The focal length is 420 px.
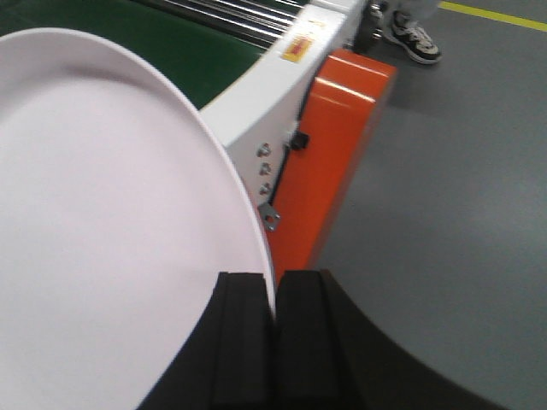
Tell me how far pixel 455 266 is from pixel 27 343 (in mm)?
1211

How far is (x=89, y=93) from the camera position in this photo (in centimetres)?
16.1

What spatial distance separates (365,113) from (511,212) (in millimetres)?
1015

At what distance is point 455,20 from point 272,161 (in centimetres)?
166.6

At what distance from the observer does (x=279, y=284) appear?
0.108 meters

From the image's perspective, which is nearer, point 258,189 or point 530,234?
point 258,189

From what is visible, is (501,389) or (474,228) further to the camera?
(474,228)

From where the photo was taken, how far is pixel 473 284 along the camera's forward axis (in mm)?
1169

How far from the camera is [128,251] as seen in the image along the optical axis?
155 millimetres

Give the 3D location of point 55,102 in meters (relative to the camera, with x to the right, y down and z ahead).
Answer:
(-0.084, -0.035, 0.167)

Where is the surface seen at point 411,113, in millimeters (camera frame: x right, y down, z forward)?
(503, -282, 1529)

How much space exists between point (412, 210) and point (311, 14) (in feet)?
2.821

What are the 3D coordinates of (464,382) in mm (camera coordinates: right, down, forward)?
(473, 469, 1048)

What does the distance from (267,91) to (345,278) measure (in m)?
0.797

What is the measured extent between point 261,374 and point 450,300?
1.197m

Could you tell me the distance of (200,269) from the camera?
0.145 metres

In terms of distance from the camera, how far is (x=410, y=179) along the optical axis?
1.361 metres

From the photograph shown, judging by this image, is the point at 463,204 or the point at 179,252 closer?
the point at 179,252

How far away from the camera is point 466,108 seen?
155.0cm

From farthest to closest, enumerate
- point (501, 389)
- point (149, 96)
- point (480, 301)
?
1. point (480, 301)
2. point (501, 389)
3. point (149, 96)

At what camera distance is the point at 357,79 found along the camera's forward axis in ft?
1.770

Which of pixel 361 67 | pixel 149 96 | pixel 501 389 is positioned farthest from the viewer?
pixel 501 389

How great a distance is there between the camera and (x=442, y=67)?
5.472 ft
